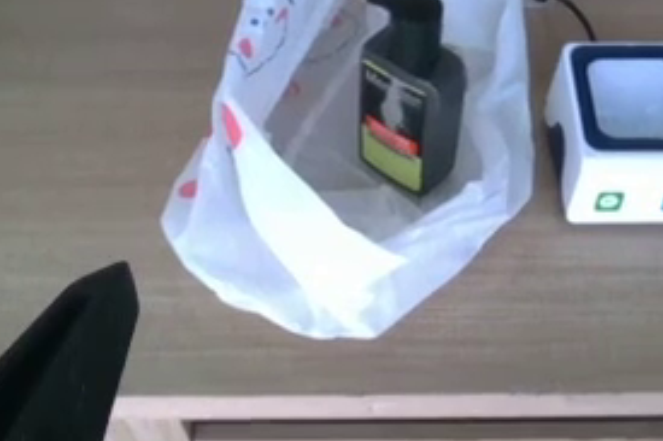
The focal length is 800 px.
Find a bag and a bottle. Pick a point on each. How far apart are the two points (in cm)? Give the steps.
Bag: at (314, 247), depth ≈ 40.1 cm
Bottle: at (411, 71), depth ≈ 44.4 cm
Offset across the image ≈ 11.5 cm
Depth offset = 44.4 - 40.1 = 4.3 cm
Straight-line distance = √(offset across the image² + depth offset²) = √(11.5² + 4.3²) = 12.3 cm
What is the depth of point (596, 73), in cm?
49.6
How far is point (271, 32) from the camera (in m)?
0.437
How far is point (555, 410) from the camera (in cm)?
44.7
